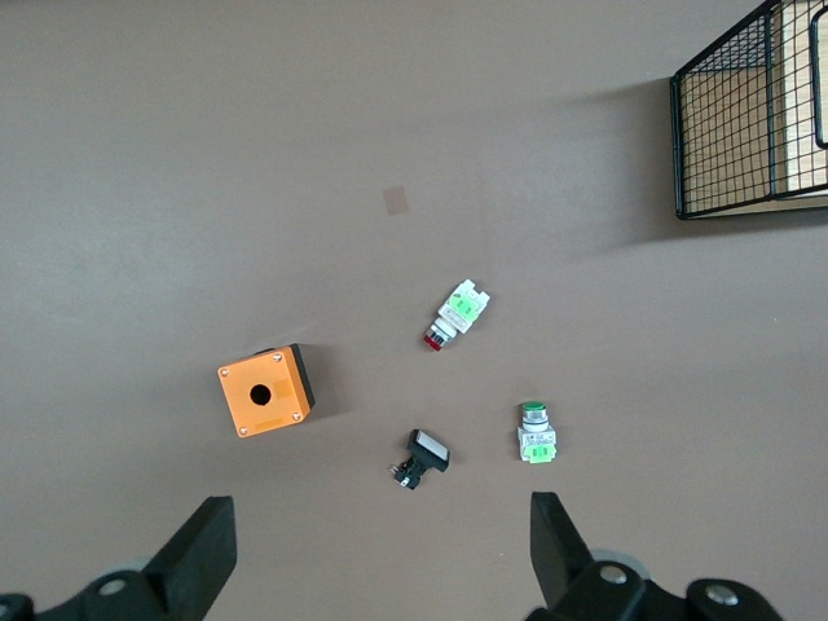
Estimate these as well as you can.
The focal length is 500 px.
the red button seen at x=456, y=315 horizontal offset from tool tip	right 5.1 cm
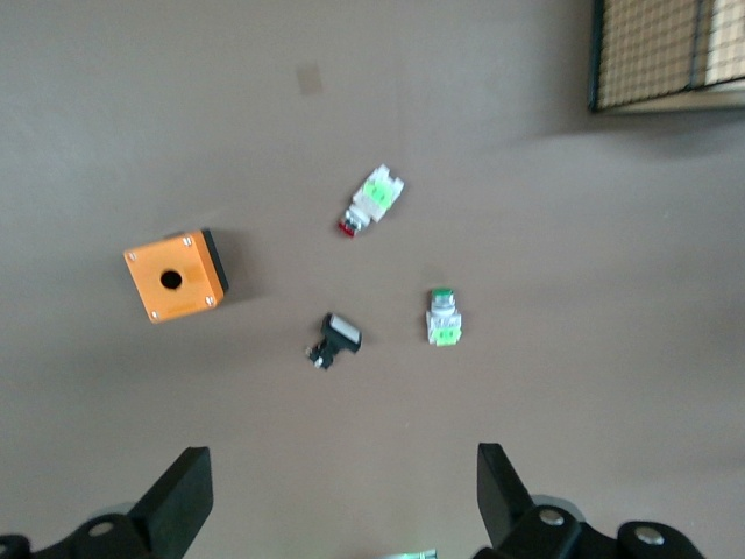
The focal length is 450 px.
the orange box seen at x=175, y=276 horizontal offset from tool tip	left 19.7 cm
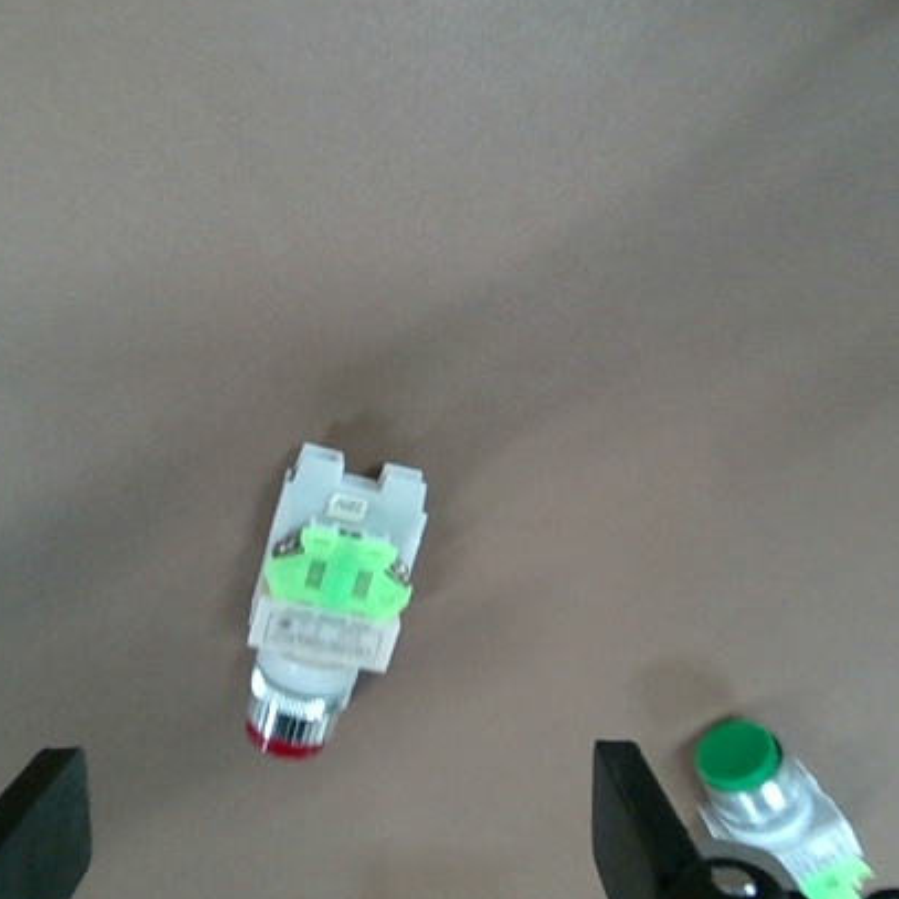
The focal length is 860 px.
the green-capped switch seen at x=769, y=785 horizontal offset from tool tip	right 11.7 cm
